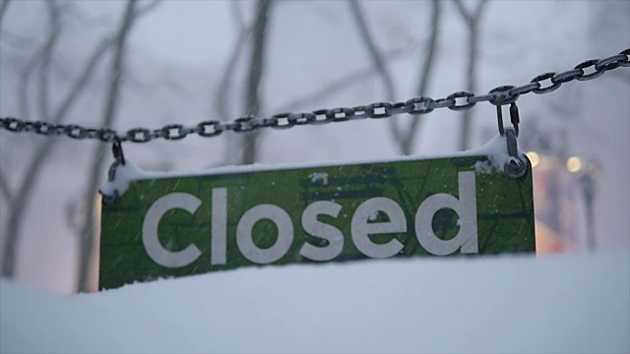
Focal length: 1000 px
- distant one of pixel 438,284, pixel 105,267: pixel 105,267
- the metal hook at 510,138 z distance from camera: 1.17 m
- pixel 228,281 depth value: 1.15 m
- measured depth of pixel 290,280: 1.13 m
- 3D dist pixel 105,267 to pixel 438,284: 0.44 m
